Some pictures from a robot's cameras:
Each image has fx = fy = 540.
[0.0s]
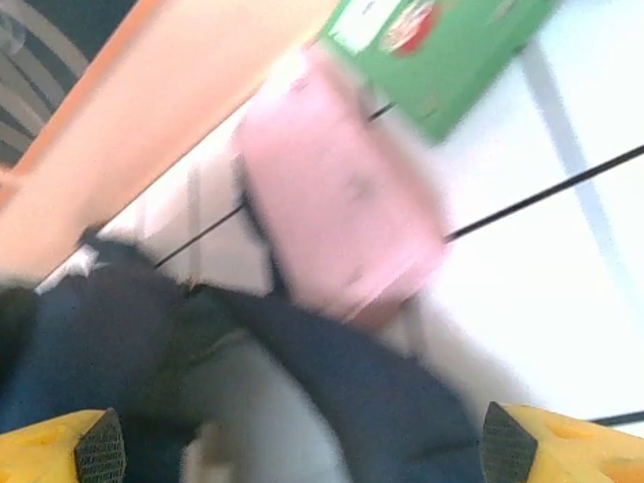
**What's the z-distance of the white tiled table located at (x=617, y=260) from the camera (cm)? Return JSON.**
{"result_cm": 22}

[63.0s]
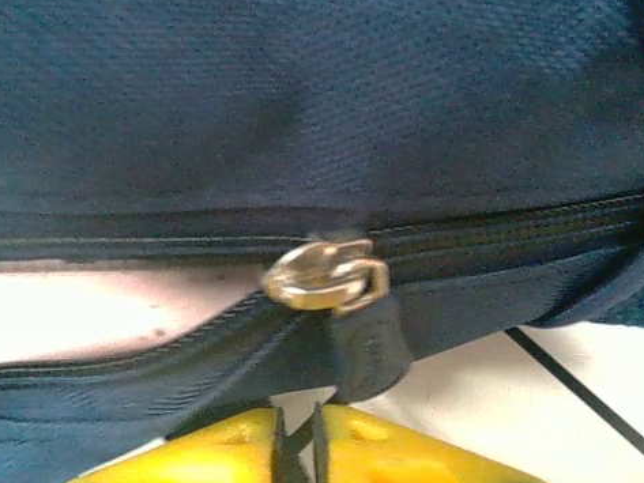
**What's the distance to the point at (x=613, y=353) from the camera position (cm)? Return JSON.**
{"result_cm": 14}

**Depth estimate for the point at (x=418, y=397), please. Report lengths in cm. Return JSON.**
{"result_cm": 13}

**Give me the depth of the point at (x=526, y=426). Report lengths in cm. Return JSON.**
{"result_cm": 13}

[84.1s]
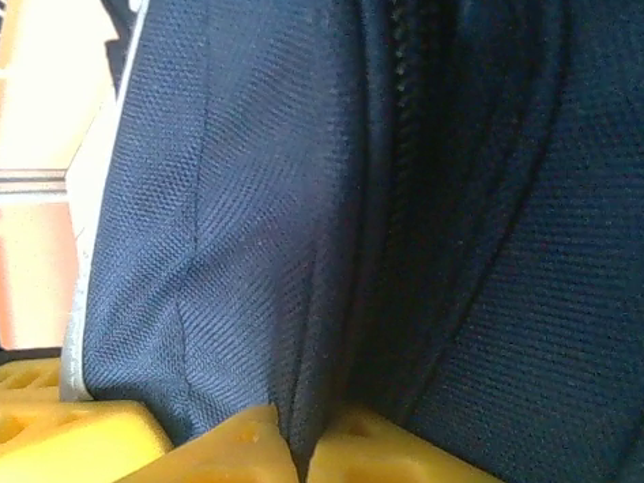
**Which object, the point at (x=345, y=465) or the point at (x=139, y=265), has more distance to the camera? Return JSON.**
{"result": "point at (x=139, y=265)"}

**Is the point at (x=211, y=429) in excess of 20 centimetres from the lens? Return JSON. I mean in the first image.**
{"result": true}

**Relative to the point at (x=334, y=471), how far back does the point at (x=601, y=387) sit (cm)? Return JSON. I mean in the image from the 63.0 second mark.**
{"result_cm": 7}

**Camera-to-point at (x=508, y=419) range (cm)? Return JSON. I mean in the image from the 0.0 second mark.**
{"result_cm": 8}

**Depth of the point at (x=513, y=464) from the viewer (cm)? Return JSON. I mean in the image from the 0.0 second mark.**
{"result_cm": 8}

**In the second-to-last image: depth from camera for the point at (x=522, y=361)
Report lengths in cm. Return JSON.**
{"result_cm": 14}

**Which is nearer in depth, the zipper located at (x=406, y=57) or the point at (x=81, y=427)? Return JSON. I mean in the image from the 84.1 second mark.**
{"result": "zipper located at (x=406, y=57)"}

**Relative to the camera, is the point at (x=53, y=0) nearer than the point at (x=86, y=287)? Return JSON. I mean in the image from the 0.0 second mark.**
{"result": false}

